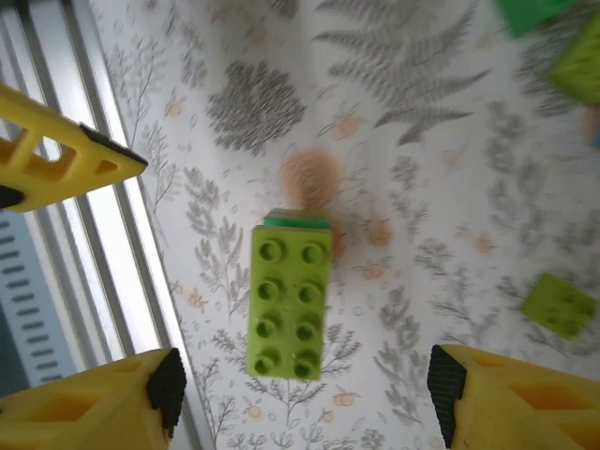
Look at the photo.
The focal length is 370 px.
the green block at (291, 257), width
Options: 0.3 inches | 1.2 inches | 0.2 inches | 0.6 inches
1.2 inches
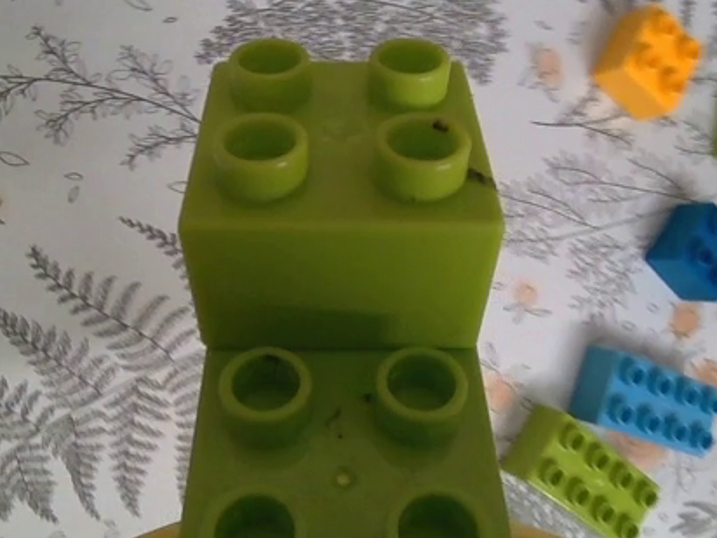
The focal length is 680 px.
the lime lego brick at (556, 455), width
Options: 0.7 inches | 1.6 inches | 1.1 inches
1.1 inches
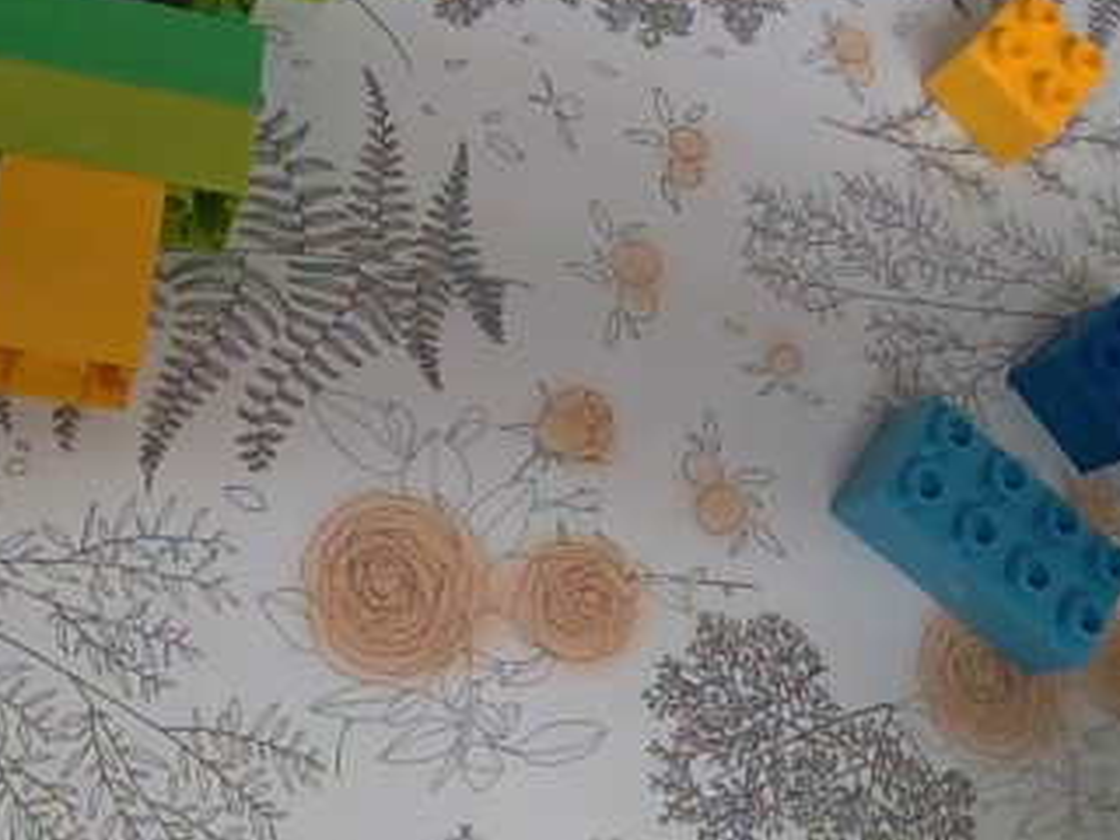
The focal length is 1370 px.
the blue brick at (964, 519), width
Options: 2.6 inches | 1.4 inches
1.4 inches
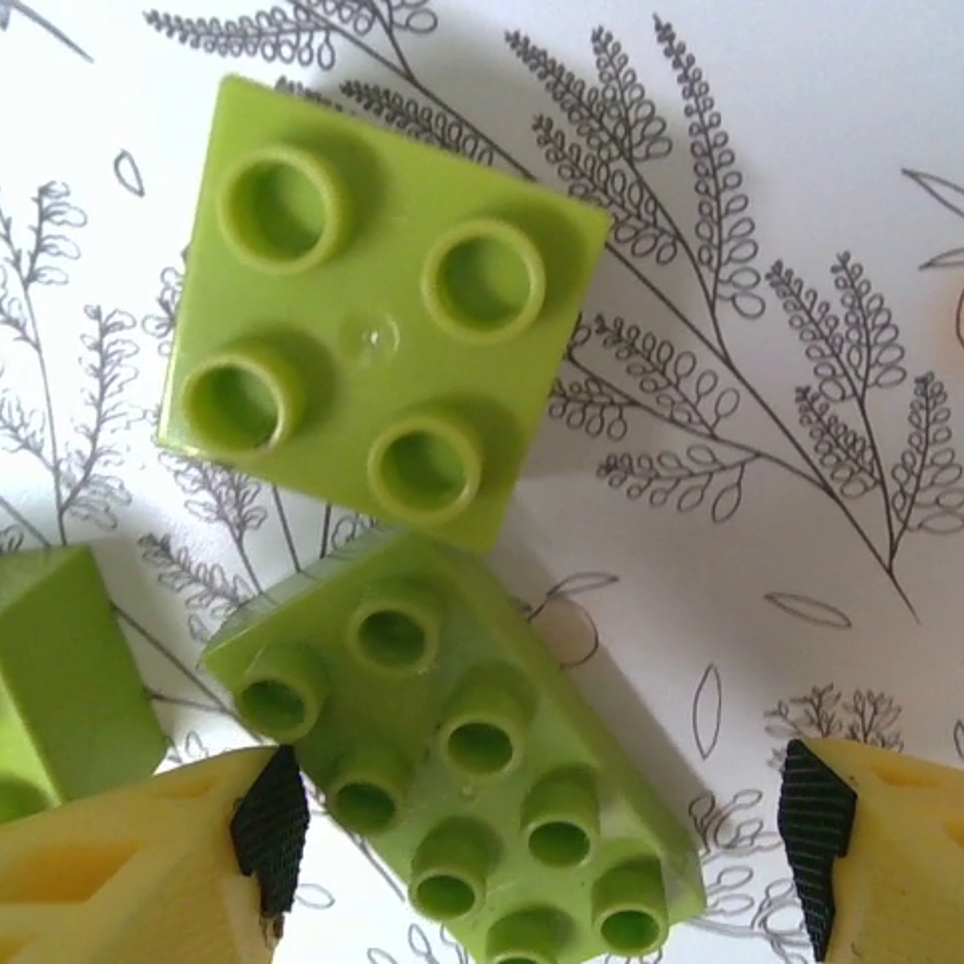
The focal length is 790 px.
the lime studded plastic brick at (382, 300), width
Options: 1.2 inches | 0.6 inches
1.2 inches
